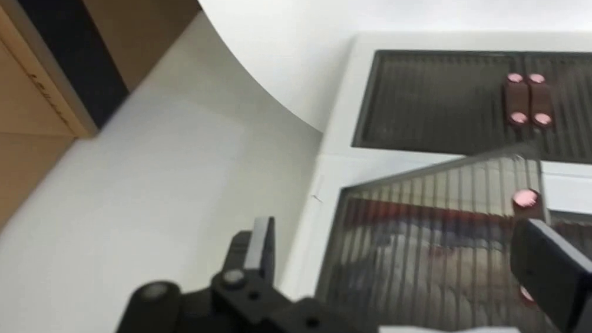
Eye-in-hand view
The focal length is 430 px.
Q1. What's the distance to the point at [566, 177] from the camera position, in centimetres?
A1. 42.7 cm

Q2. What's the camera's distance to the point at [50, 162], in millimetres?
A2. 1065 mm

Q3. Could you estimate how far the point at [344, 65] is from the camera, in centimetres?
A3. 73.6 cm

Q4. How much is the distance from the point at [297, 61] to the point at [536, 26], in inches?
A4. 14.5 in

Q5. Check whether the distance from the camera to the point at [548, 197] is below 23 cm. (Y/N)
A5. N

